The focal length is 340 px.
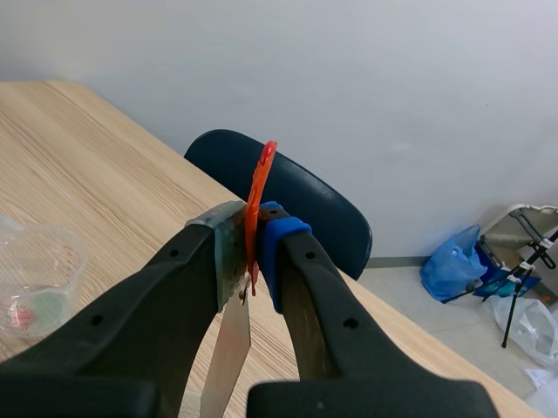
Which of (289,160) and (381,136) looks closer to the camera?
(289,160)

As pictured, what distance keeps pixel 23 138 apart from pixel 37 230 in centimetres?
33.5

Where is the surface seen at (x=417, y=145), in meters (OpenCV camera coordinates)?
(0.508, -0.234, 1.300)

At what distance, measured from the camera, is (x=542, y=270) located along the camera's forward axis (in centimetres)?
203.8

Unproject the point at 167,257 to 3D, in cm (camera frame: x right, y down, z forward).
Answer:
(-2.9, 1.3, 8.6)

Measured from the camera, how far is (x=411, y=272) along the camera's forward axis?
76.25 inches

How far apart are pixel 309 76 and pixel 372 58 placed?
19.9 centimetres

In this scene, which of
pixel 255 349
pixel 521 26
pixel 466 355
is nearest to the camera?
pixel 255 349

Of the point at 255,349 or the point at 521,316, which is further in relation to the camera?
the point at 521,316

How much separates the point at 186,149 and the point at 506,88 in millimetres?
1156

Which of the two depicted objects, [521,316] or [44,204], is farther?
[521,316]

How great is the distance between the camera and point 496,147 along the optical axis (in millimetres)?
1441

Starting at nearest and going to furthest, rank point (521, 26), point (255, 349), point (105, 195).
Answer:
point (255, 349), point (105, 195), point (521, 26)

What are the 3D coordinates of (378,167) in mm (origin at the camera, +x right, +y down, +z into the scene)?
(366, -152, 1318)

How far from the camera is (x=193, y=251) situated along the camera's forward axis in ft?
0.290

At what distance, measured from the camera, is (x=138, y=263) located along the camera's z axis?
46.3 cm

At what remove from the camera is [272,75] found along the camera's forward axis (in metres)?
0.944

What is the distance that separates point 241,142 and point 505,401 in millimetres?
626

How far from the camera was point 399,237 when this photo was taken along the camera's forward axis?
168.8 cm

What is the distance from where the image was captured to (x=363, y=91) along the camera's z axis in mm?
1066

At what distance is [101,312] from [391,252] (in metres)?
1.806

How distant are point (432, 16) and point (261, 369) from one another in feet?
3.374

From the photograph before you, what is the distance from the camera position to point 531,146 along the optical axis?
1.507 metres
